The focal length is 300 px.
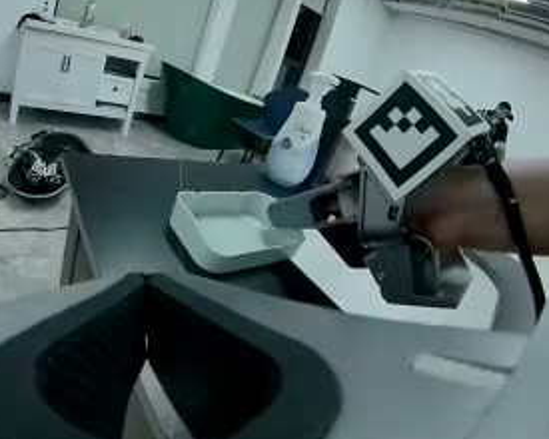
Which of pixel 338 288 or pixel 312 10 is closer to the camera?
pixel 338 288

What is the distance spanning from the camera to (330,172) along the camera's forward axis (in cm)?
57.6

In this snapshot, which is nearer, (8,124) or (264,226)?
(264,226)

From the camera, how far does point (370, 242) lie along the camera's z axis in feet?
0.783

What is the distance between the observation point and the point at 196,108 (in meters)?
2.404

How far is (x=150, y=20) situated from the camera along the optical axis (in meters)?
2.264

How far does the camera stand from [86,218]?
21.5cm

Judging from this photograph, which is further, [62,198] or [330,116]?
[62,198]

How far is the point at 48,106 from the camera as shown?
1.624m

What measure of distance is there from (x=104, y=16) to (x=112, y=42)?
0.654m

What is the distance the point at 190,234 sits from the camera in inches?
9.46

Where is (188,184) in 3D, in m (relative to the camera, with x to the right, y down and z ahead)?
(-0.098, -0.039, 0.349)

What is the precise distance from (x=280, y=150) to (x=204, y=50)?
2.890 m

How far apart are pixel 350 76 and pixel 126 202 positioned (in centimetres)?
502.4

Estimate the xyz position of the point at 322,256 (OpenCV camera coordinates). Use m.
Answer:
(0.054, 0.041, 0.370)

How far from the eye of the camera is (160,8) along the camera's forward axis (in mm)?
2259

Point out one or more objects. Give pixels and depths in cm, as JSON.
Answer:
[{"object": "tray", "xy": [230, 230], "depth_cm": 29.6}]

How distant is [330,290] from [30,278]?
1.045 meters
